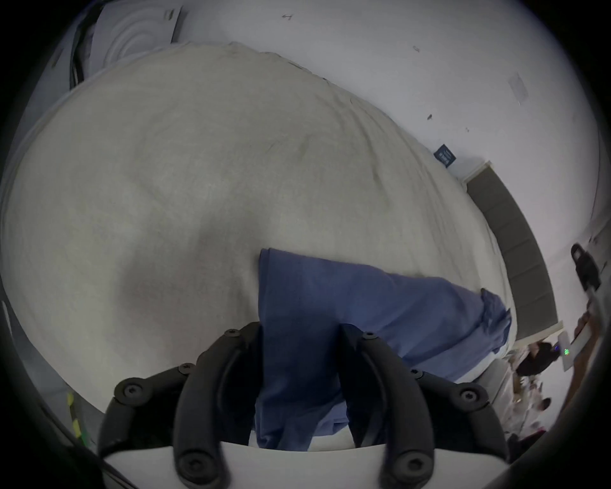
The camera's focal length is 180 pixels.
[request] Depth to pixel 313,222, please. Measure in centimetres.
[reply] 17.3 centimetres
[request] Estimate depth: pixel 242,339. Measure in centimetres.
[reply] 8.1 centimetres
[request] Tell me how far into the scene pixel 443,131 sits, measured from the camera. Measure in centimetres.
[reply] 77.9 centimetres
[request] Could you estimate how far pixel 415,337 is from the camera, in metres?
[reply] 0.140 metres
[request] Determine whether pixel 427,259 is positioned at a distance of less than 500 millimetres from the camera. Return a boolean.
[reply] true
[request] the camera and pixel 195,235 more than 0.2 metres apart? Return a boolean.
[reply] false
